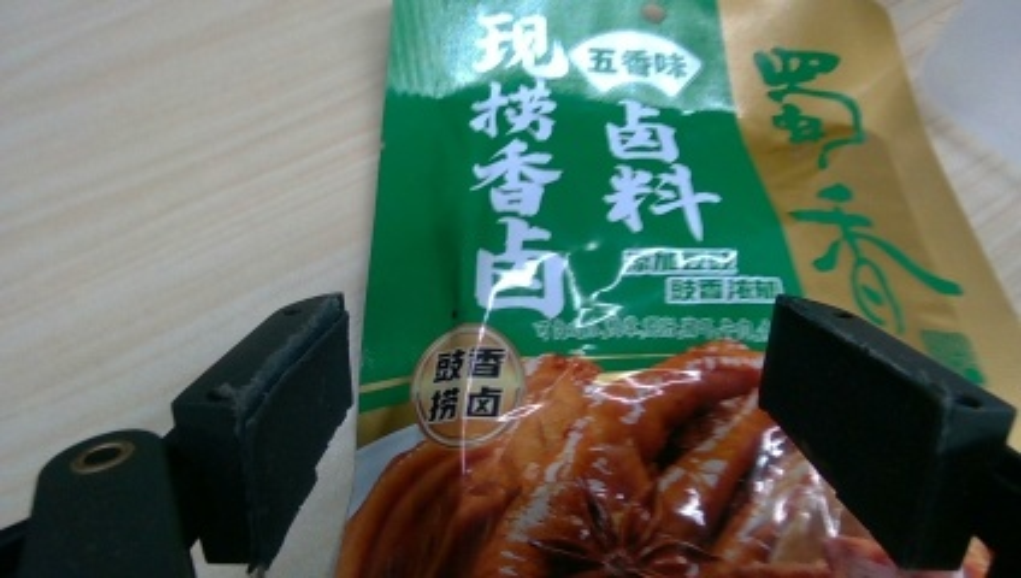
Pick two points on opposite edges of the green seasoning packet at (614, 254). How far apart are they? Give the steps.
Actual span ~ 16.6 cm
Edge pixels: (374, 254), (981, 254)
Span in pixels = 981 - 374 = 607 px
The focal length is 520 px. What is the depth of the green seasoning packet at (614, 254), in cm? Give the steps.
Distance = focal length * actual span / span in pixels = 520 * 16.6 / 607 = 14.2 cm
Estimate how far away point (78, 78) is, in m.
0.16
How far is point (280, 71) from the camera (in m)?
0.17
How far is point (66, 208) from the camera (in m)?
0.14
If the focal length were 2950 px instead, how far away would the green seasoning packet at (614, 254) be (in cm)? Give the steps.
Distance = focal length * actual span / span in pixels = 2950 * 16.6 / 607 = 80.7 cm
